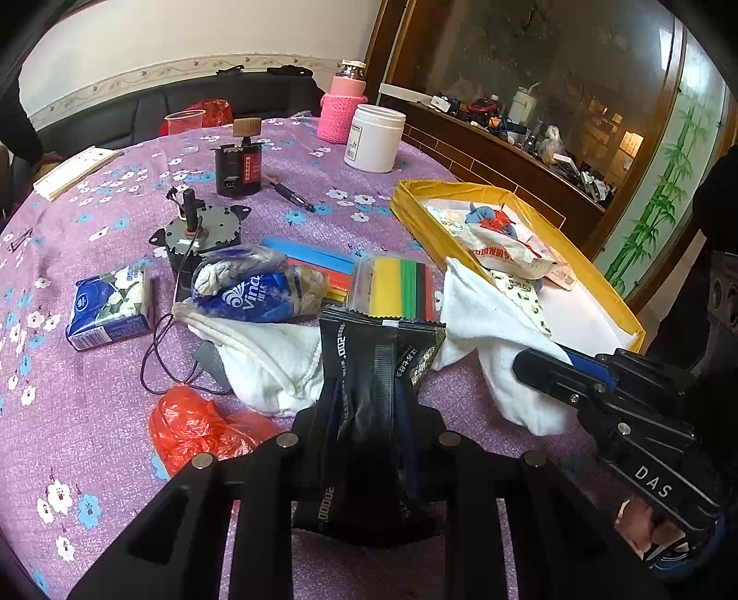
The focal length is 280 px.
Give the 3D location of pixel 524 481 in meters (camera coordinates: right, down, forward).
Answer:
(0.042, 0.045, 0.057)

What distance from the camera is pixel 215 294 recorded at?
142 mm

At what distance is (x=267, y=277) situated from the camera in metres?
0.157

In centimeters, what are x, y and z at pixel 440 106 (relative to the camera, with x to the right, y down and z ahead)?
(31.2, -88.0, 96.3)

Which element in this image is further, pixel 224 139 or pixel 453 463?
pixel 224 139

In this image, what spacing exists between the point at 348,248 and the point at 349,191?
0.137 m

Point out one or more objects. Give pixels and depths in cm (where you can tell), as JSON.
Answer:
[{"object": "blue tissue pack", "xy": [110, 305]}, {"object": "pink knitted bottle", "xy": [343, 109], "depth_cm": 44.5}, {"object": "white plastic jar", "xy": [373, 136], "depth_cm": 37.9}, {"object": "purple flowered tablecloth", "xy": [92, 416]}, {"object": "flat black foil packet", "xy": [364, 365], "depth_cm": 12.0}, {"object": "crumpled red plastic bag", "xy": [193, 425], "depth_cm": 10.1}]

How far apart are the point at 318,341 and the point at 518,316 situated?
0.393 ft

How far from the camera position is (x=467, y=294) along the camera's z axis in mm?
154

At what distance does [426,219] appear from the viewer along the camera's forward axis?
0.279 meters

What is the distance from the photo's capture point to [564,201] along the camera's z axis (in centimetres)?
72.4

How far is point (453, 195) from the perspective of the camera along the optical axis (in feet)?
1.213

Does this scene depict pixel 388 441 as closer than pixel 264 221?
Yes

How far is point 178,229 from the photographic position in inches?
6.18

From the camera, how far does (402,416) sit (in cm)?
9.3

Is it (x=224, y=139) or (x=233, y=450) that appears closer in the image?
(x=233, y=450)

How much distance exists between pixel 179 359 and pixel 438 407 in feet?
0.565

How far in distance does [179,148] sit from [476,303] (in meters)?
0.560
